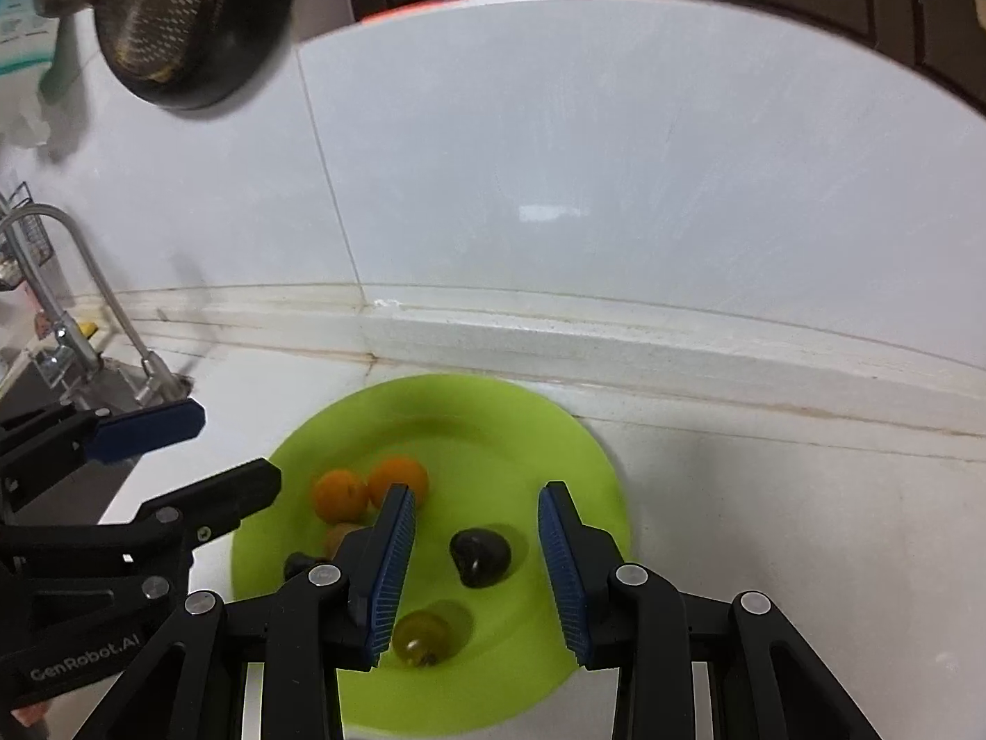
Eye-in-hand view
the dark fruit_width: 2.7 cm
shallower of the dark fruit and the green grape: the green grape
